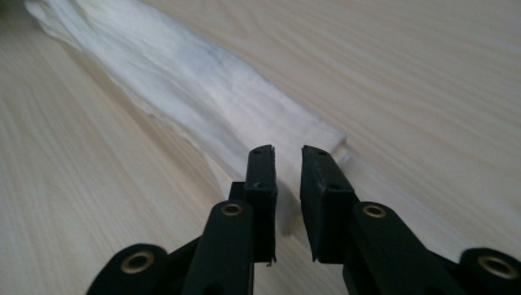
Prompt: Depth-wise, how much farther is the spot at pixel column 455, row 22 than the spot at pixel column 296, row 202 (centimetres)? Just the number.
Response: 8.6

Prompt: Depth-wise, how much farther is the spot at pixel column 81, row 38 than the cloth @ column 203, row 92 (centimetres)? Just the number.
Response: 4.7

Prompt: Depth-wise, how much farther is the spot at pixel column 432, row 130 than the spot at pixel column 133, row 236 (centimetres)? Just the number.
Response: 2.2

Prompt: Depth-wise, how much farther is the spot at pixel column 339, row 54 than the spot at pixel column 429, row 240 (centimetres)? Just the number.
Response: 7.2

